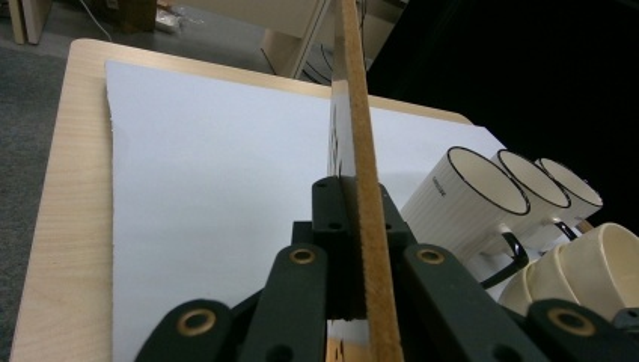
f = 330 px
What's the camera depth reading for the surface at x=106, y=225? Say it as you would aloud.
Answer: Twenty-four centimetres
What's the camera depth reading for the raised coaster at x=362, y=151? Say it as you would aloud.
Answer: Eight centimetres
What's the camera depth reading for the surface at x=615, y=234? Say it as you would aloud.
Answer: Twenty-six centimetres
